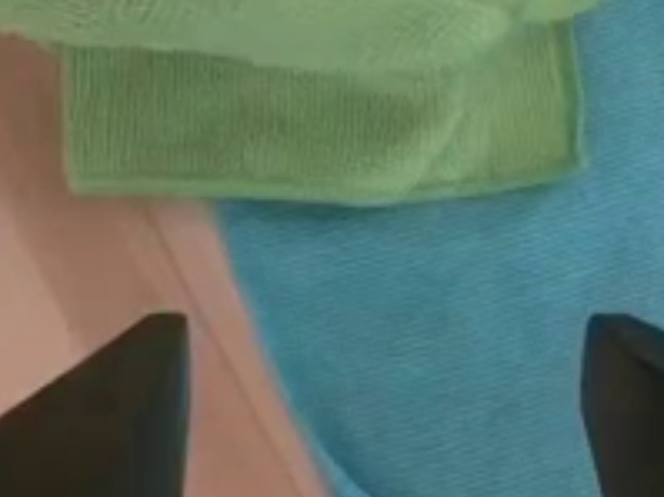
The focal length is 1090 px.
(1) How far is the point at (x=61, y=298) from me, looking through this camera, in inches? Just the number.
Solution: 11.8
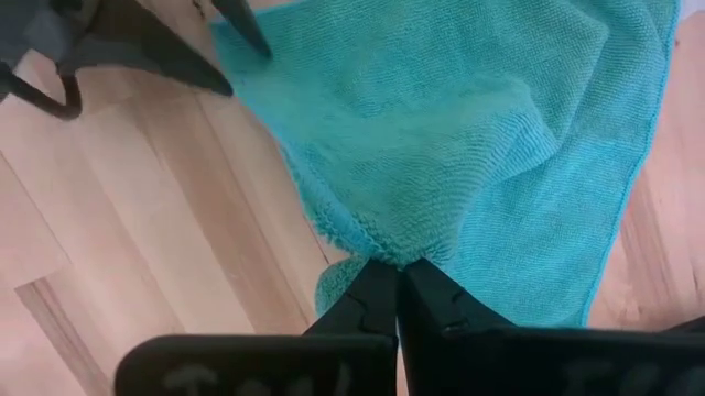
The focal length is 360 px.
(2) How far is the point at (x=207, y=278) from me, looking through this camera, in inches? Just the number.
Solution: 9.4
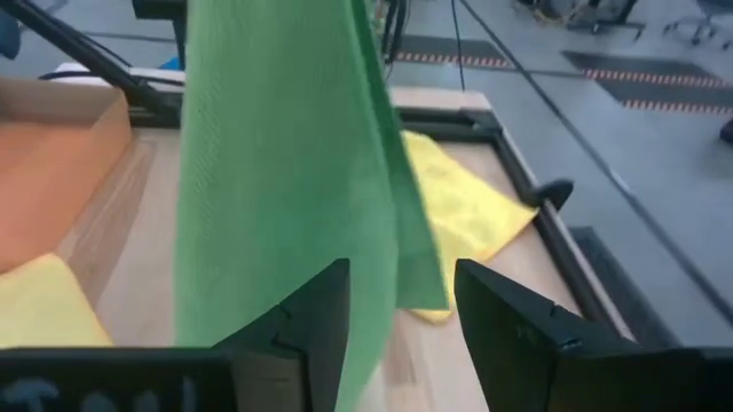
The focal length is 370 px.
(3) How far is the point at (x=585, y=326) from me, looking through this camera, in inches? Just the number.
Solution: 2.6
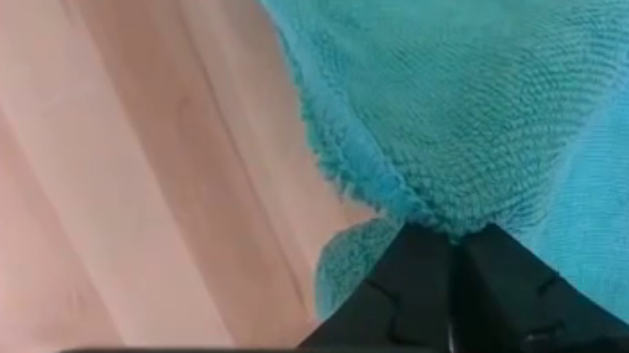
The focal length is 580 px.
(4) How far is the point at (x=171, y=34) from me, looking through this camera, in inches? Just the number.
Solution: 8.7
